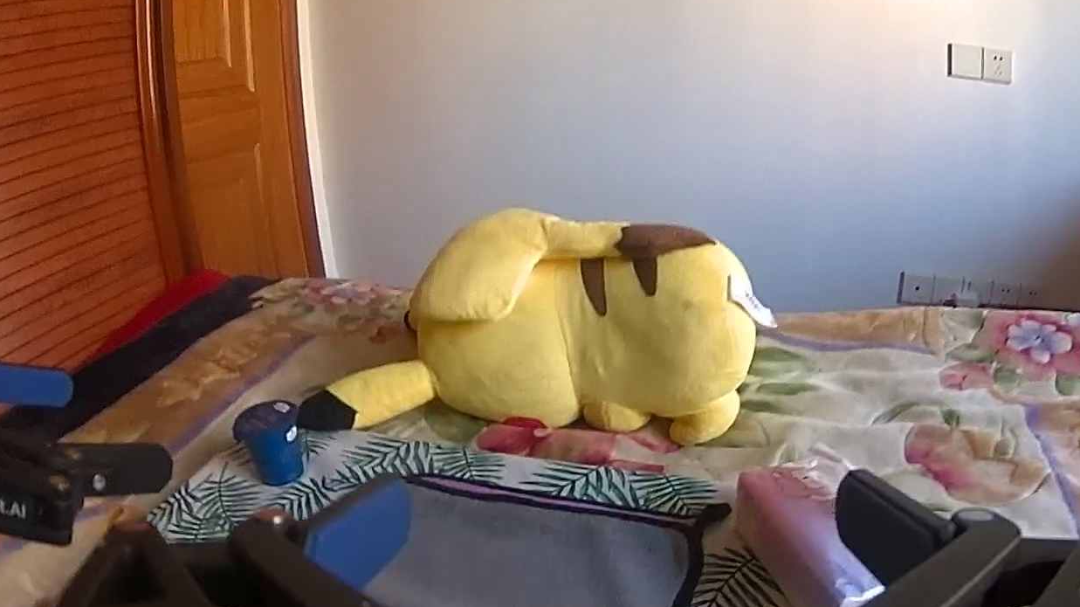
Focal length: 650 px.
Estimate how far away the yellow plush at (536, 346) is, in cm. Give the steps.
Physical size ≈ 22.0 cm
Opposite edges: (534, 418), (542, 214)
Apparent size = √((542 - 534)² + (418 - 214)²) = 204 px
Distance = focal length · physical size / apparent size = 650 · 22.0 / 204 = 70.1 cm
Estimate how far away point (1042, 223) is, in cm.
141.1
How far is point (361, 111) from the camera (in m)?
1.78
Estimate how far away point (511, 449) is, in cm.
65.9
